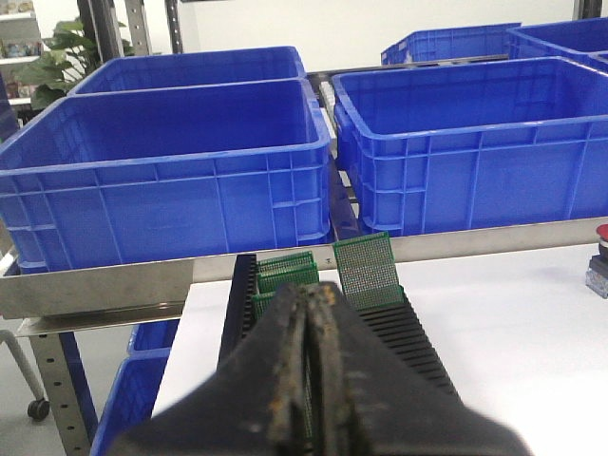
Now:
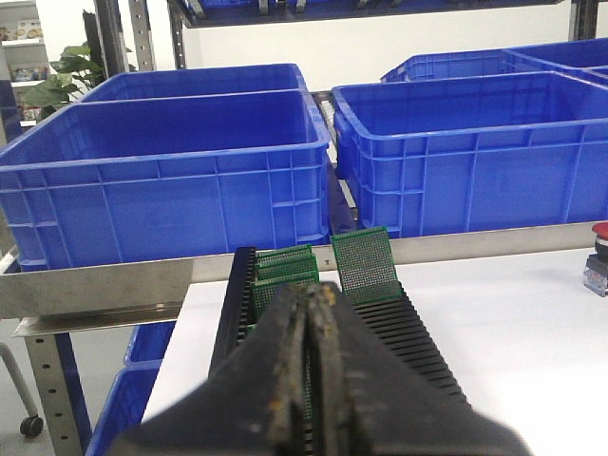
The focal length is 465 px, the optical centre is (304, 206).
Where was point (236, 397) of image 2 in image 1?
on the gripper
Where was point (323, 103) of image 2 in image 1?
[323, 84]
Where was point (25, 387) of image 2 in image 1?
[30, 371]
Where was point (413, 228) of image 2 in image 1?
[415, 225]
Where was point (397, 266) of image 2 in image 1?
[398, 265]
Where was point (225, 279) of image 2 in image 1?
[226, 280]
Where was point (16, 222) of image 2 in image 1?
[14, 226]
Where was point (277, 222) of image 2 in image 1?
[278, 222]
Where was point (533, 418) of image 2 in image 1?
[534, 433]
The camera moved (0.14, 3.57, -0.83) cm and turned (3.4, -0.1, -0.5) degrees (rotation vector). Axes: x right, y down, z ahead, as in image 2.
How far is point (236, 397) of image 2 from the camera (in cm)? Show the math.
Match in image 1: it moves with the camera, so can't triangulate
Estimated depth ≈ 6.6 cm
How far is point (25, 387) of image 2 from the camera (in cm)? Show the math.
Match in image 1: (30, 371)
Lens distortion: small
With the camera's turn undone = (30, 371) rotated by (-3.4, 0.1, 0.5) degrees = (23, 400)
Parallax in y = 400 - 387 = 13 px
Pixels from centre = 400 - 206 = 194 px
Depth = (focal length * move down - pixels from centre * move ahead) / parallax = (465 * 3.57 - 194 * (-0.83)) / 13 = (1660.05 - (-161.02)) / 13 = 1821.07 / 13 = 140.1 cm
